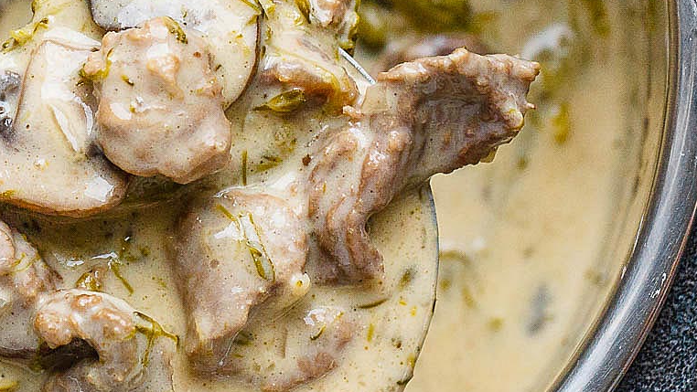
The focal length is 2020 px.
How far is the sliced mushroom at x=42, y=116 away from pixel x=4, y=322? Looks like 0.037 m.
Work out how far the sliced mushroom at x=42, y=116 is from the camera's viewpoint. Roughly 0.353 m.
In the actual world, pixel x=119, y=53 is how far from pixel x=87, y=232? Approximately 0.038 m.
Less than 0.8 m from the camera: is that where pixel x=119, y=53 is? Yes or no? yes
camera to pixel x=8, y=345 distance pls I'd say 0.354 m.
Estimate how far from the lens pixel x=87, y=232 is. 0.366 m, roughly.
What's the distance to pixel x=4, y=322 from the camera position? Depth: 0.352 m.
